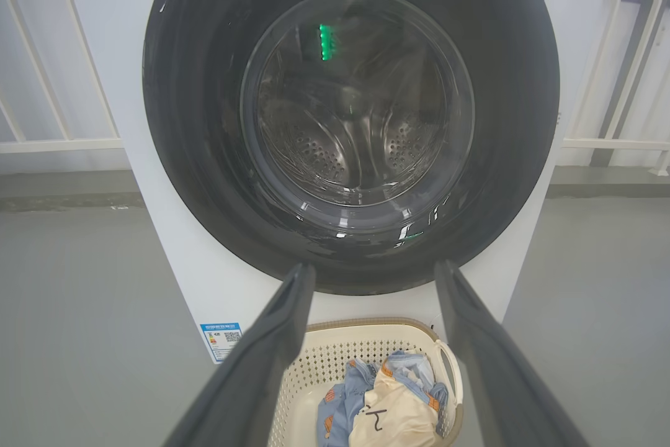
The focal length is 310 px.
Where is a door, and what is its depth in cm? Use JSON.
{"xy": [512, 156], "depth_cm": 38.8}
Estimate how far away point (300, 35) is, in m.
0.34
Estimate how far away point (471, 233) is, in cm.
44.0
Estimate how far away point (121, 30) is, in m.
0.30
